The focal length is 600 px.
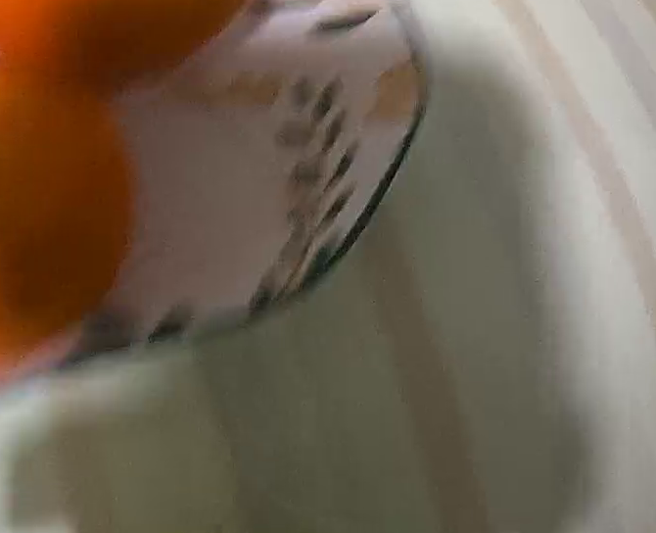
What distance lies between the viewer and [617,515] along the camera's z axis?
138 mm

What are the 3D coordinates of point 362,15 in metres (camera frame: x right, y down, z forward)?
(0.011, -0.066, 0.149)

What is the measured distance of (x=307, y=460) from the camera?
13.1 cm

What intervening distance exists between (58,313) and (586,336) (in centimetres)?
13.0

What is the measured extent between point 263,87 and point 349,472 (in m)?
0.10

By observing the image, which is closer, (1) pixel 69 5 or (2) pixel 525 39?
(1) pixel 69 5

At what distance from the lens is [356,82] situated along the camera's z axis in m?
0.14

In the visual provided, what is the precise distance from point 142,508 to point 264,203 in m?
0.07

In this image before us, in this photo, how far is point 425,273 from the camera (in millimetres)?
151

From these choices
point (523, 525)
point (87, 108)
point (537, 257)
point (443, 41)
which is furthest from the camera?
point (443, 41)

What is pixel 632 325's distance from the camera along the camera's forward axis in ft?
0.51

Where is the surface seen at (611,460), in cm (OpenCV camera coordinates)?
(7.8, 4.6, 14.3)

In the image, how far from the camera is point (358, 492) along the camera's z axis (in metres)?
0.13

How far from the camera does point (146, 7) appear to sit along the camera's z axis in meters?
0.11

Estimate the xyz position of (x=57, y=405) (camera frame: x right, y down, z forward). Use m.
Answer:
(-0.063, 0.031, 0.128)

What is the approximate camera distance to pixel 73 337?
0.11 m

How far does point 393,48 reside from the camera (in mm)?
141

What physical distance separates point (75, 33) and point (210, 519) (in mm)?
110

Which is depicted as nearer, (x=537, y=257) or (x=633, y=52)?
(x=537, y=257)

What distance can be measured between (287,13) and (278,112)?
0.108 ft

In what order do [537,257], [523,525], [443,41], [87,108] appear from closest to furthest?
1. [87,108]
2. [523,525]
3. [537,257]
4. [443,41]

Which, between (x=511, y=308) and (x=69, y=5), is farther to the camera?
(x=511, y=308)

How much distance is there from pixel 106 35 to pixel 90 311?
0.06 metres
